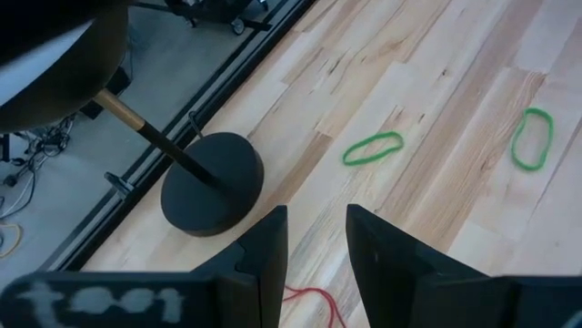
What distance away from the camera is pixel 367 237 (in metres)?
0.083

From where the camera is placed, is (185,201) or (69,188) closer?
(185,201)

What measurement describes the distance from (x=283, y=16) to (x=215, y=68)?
5.882 feet

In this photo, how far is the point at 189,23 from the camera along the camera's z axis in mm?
2758

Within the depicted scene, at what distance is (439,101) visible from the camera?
0.365m

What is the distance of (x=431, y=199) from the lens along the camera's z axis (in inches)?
12.15

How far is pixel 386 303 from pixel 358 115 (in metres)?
0.347

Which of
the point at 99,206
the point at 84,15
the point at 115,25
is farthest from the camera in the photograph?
the point at 99,206

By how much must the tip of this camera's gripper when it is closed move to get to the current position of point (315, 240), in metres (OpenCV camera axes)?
(0.015, 0.063, 0.223)

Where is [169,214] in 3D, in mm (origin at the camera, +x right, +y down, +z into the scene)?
(-165, 64, 394)

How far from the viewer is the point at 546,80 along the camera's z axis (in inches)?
12.91

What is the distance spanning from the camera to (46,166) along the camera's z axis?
8.068ft

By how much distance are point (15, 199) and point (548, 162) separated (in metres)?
3.263

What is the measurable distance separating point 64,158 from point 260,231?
9.903 ft

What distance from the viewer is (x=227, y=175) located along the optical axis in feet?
1.291

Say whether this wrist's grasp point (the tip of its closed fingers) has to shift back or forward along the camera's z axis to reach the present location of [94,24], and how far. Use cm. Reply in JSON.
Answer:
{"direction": "forward", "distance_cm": 7.8}

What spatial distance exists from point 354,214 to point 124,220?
46.5 centimetres

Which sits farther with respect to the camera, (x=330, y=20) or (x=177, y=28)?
(x=177, y=28)

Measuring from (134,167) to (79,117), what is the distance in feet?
3.874

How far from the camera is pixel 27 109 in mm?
193

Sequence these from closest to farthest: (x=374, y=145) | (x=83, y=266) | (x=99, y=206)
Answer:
(x=374, y=145)
(x=83, y=266)
(x=99, y=206)

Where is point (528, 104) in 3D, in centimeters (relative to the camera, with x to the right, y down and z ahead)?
(26.1, -6.9, 32.2)

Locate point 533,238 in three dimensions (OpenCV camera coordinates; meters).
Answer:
(0.214, 0.063, 0.259)

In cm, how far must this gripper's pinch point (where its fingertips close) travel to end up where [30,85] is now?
19.5

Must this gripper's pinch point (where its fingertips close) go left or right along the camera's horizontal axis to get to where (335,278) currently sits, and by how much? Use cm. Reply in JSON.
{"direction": "right", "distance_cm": 3.4}

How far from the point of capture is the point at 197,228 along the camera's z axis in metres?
0.367

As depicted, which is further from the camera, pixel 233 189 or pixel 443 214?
pixel 233 189
